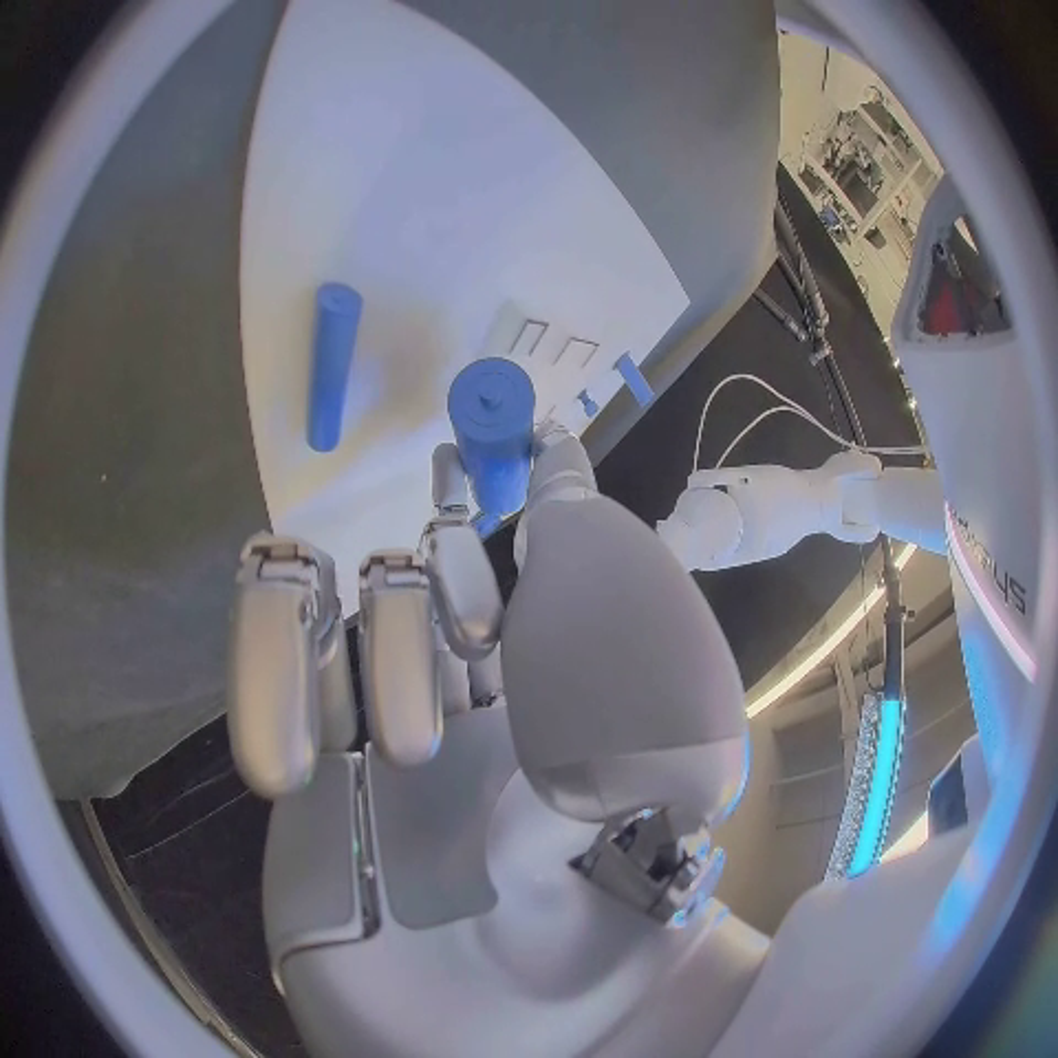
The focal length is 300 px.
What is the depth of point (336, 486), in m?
0.142
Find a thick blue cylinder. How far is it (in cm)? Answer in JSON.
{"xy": [340, 307], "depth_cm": 6.7}
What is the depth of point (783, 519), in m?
0.313
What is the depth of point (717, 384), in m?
0.606
